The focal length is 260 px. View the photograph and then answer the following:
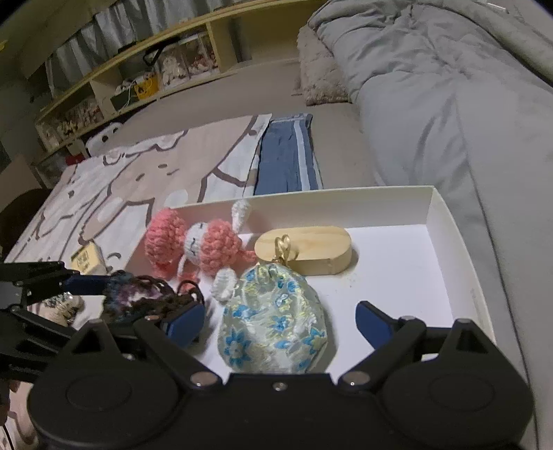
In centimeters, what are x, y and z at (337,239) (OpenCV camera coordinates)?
(5.6, 1.3, 23.1)

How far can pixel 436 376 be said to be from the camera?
47 mm

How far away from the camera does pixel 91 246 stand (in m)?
0.326

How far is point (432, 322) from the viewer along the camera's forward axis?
175mm

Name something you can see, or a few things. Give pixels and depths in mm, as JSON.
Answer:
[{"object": "shallow white box", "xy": [440, 214], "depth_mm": 208}, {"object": "dark brown-and-blue crochet doll", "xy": [144, 298], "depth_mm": 192}, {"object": "small yellow packet", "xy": [86, 259], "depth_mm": 307}, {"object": "folded blue cloth", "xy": [287, 155], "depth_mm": 402}, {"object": "blue-flowered pouch", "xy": [273, 322], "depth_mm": 176}, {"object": "oval wooden case", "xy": [311, 254], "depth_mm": 227}]

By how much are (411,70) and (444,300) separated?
1.252ft

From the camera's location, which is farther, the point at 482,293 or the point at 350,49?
the point at 350,49

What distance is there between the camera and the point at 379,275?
0.724 ft

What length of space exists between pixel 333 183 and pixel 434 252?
179 millimetres

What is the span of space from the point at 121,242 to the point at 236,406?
38.5 centimetres

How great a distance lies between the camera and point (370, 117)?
0.363 meters

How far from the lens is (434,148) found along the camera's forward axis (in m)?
0.231

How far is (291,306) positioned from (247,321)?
0.036m

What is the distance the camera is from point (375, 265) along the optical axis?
0.229m

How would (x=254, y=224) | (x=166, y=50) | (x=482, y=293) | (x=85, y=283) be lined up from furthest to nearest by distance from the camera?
(x=166, y=50)
(x=254, y=224)
(x=85, y=283)
(x=482, y=293)

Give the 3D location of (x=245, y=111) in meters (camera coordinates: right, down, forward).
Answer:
(-0.084, -0.307, 0.647)

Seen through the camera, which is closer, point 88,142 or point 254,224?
point 254,224

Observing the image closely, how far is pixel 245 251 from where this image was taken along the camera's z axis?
10.24 inches
